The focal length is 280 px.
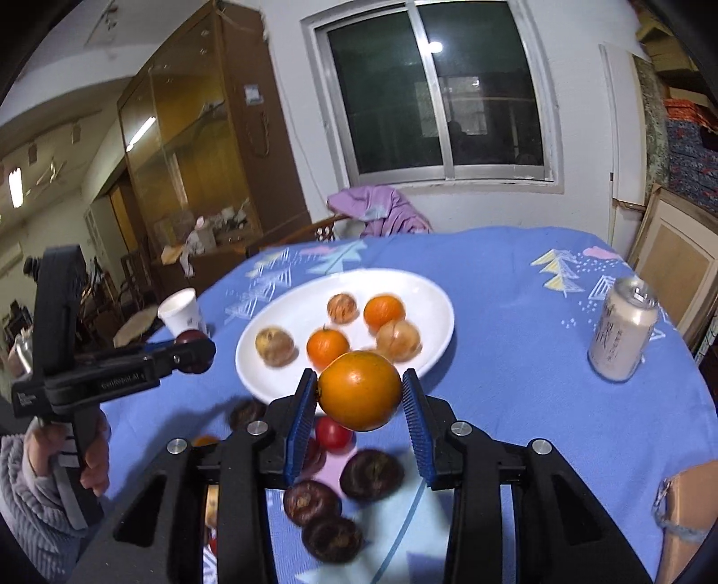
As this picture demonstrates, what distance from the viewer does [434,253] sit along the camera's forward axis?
0.490 m

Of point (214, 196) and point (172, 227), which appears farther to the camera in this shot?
point (172, 227)

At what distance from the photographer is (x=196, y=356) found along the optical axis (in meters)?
0.185

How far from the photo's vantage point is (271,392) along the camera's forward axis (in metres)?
0.261

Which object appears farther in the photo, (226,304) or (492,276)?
(226,304)

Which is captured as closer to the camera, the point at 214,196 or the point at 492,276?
the point at 492,276

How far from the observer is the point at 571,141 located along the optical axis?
0.817 meters

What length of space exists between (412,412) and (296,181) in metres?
1.556

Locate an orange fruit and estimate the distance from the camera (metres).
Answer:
(359,390), 0.106 metres

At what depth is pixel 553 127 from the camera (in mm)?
866

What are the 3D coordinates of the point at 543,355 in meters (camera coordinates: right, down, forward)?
(0.196, 0.052, 0.246)

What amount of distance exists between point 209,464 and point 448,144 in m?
1.479

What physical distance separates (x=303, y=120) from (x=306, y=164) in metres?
0.261

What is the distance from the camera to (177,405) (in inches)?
11.28

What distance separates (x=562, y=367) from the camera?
22.5 centimetres

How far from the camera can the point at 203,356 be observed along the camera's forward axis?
7.51 inches

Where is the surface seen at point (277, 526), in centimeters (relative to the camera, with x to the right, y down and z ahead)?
(-6.5, 17.2, 15.7)

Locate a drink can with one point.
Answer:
(623, 330)

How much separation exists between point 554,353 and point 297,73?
1627mm
